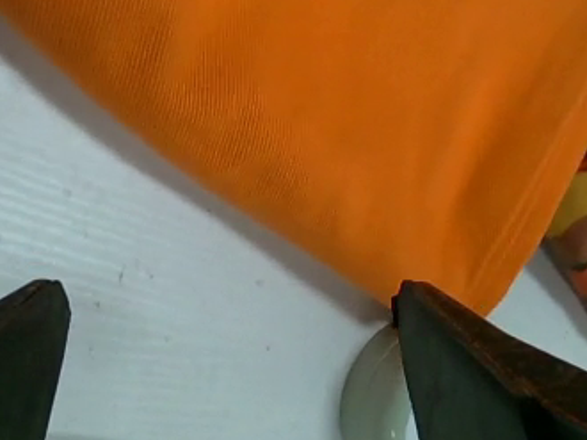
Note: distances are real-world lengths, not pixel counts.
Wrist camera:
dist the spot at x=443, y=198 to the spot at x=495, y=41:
0.065 metres
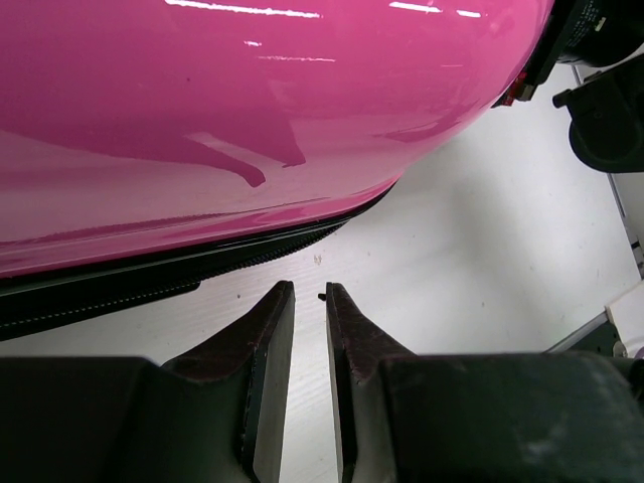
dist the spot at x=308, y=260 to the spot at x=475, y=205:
0.198 metres
